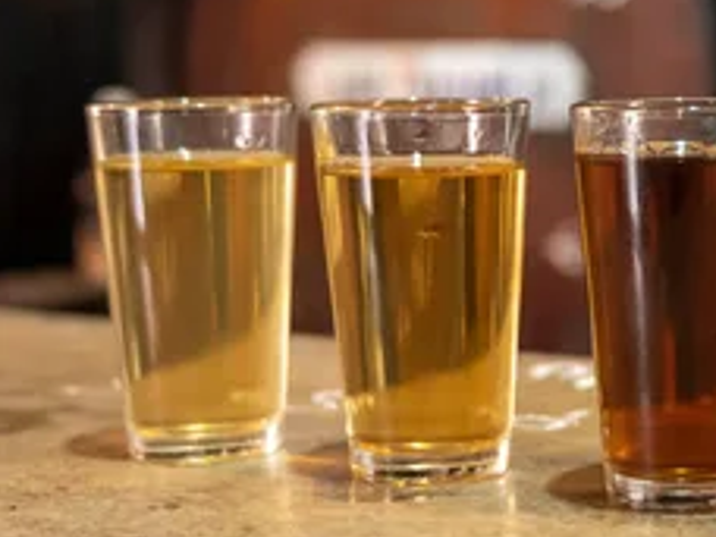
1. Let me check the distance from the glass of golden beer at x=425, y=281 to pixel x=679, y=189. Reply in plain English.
approx 7.1cm
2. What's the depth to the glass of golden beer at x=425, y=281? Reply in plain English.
Depth: 76.4cm.
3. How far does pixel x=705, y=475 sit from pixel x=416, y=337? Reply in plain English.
That's roughly 8.2cm.
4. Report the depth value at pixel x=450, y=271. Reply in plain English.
The camera is 76.6cm from pixel x=450, y=271.
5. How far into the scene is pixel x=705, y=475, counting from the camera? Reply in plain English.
73.3cm.
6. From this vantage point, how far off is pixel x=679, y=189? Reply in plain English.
73.6cm from the camera.
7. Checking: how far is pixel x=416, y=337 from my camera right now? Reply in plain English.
It's about 76.3cm away.
